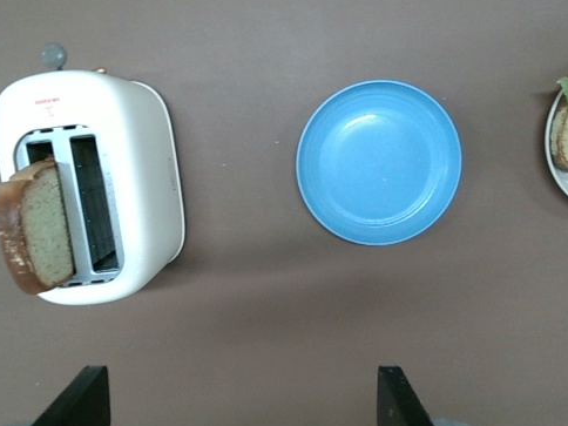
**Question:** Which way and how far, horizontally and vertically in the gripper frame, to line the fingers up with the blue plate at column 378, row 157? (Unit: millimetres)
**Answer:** It's 140 mm right and 83 mm up.

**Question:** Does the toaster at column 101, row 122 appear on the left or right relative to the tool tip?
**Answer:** Left for the toaster at column 101, row 122.

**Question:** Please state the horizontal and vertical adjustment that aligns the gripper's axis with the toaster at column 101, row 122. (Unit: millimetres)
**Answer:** It's 146 mm left and 113 mm up.

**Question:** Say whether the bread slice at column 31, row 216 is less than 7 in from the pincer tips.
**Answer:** no

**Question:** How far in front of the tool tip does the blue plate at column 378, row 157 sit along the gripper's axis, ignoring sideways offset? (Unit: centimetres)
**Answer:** Roughly 40.9 cm.

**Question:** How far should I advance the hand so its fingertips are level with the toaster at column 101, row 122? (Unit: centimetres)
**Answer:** Estimated 25.8 cm.

